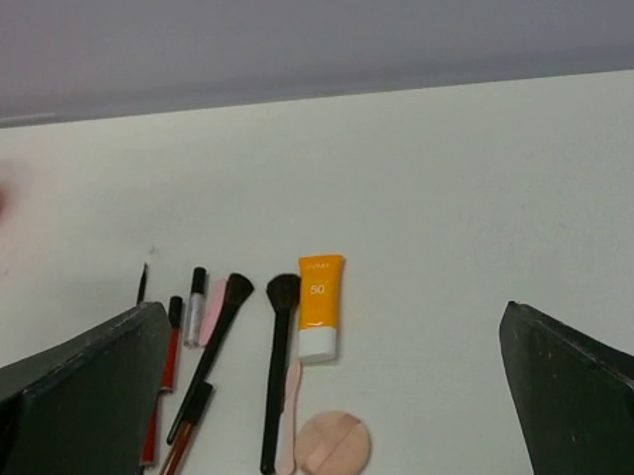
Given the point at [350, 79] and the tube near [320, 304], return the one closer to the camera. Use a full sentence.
In the comparison between the point at [350, 79] and the tube near [320, 304], the closer to the camera is the tube near [320, 304].
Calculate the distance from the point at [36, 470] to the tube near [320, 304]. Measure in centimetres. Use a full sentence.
A string stretched from the point at [36, 470] to the tube near [320, 304] would measure 42.8 cm.
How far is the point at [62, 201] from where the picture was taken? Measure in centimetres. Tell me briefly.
The scene depth at the point at [62, 201] is 72.2 cm.
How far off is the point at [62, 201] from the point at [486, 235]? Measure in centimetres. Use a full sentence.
The 3D distance between the point at [486, 235] and the point at [62, 201] comes to 52.6 cm.
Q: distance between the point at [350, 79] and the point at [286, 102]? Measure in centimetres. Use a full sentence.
Going straight from the point at [350, 79] to the point at [286, 102] covers 9.1 cm.
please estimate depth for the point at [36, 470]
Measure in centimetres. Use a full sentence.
The z-distance from the camera to the point at [36, 470] is 8.7 cm.
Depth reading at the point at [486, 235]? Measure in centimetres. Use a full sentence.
The point at [486, 235] has a depth from the camera of 53.9 cm.
